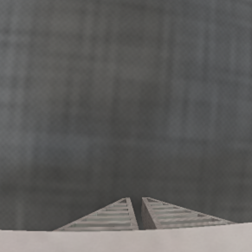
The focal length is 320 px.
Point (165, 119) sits 0.131 m from the camera.
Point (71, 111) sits 0.123 m from the camera.
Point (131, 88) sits 0.128 m from the camera.
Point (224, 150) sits 0.137 m from the camera.
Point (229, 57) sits 0.136 m from the camera.
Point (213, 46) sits 0.135 m from the camera.
